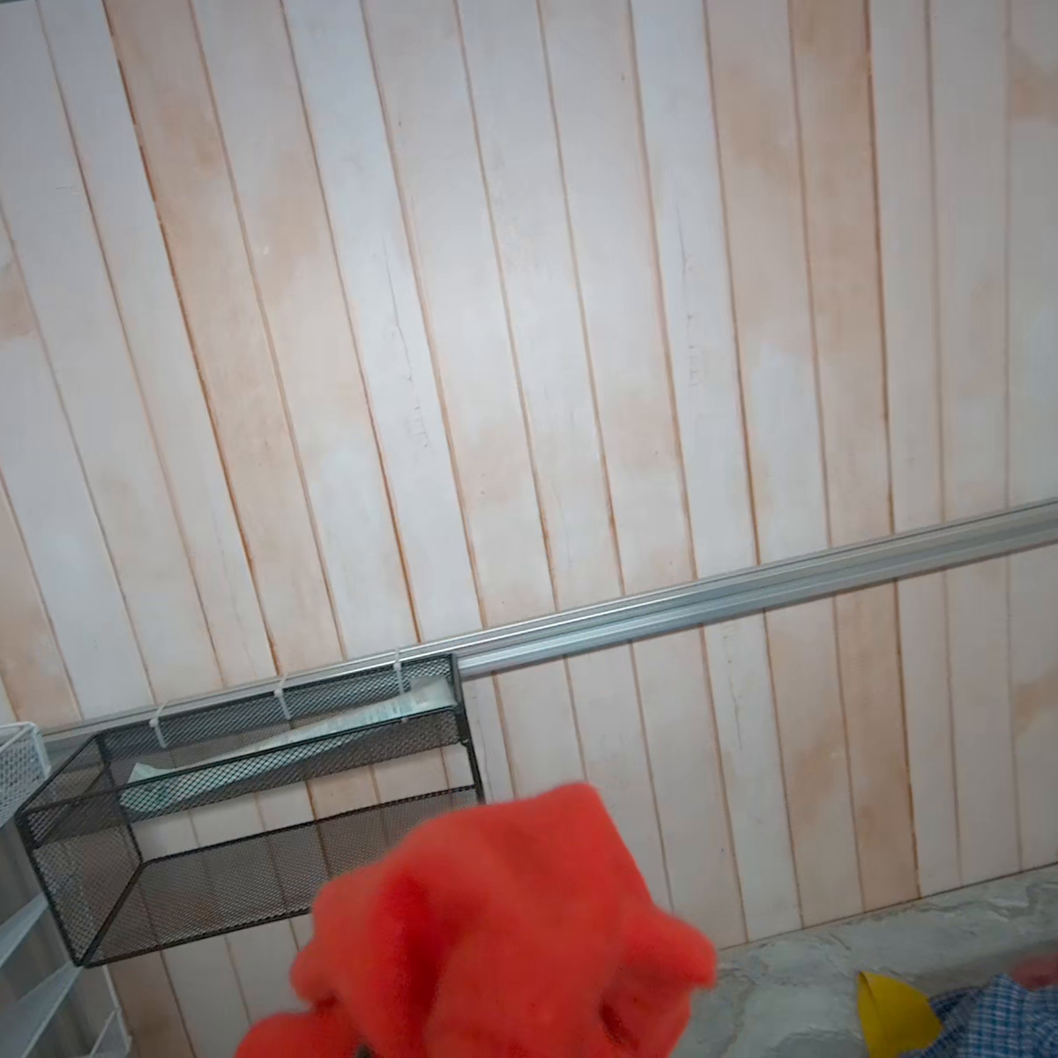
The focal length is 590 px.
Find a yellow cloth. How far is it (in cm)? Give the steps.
Position in the image: (897, 1019)
Endpoints: (860, 1020), (927, 1001)
Apparent size = sqrt((927 - 860)^2 + (1020 - 1001)^2) = 70 px
Real size: about 5.9 cm
Distance = focal length * real size / apparent size = 590 * 5.9 / 70 = 49.7 cm
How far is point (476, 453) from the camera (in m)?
0.553
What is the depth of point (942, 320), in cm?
54.8
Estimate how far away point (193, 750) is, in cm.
55.3
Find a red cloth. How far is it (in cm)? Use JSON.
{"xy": [498, 942], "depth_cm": 6.9}
